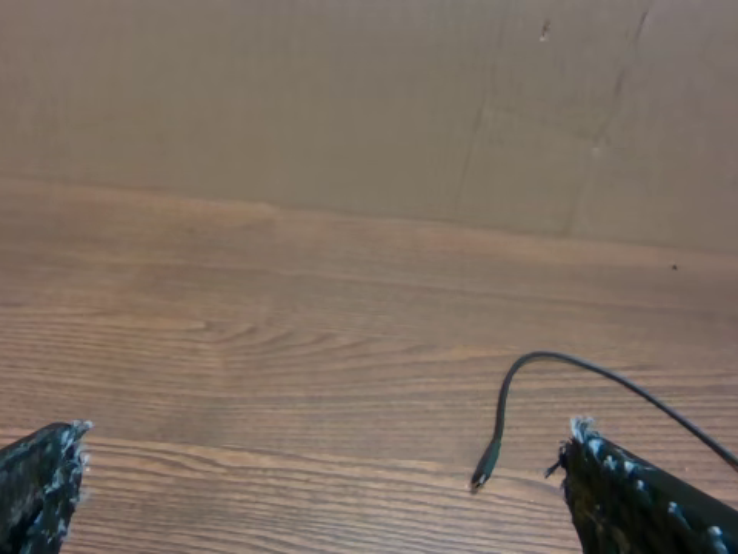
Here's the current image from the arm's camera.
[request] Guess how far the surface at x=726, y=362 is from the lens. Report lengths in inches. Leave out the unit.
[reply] 17.7
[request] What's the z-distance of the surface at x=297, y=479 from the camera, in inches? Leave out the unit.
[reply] 11.0
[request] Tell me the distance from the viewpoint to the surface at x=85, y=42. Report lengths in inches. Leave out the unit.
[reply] 20.2
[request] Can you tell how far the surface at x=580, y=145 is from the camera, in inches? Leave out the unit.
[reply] 23.7
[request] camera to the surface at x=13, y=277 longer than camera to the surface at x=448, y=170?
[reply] no
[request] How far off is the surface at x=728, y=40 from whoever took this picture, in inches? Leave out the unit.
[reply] 21.8
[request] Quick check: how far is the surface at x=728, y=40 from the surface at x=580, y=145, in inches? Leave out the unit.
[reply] 6.7
